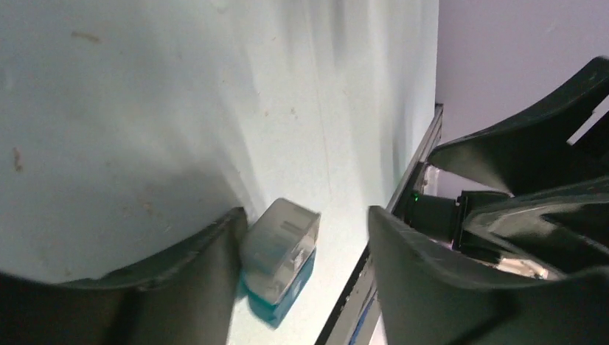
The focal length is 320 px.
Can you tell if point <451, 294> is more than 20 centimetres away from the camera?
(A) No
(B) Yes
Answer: (A) No
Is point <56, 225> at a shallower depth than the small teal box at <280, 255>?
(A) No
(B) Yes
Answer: (B) Yes
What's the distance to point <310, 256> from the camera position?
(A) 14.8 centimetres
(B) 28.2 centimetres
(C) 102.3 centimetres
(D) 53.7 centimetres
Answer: (A) 14.8 centimetres
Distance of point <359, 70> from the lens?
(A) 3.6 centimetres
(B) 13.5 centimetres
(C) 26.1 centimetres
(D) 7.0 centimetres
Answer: (C) 26.1 centimetres
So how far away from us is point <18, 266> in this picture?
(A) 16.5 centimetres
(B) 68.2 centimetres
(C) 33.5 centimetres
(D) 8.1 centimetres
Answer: (D) 8.1 centimetres
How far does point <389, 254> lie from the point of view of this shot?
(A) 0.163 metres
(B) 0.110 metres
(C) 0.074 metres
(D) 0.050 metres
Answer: (B) 0.110 metres
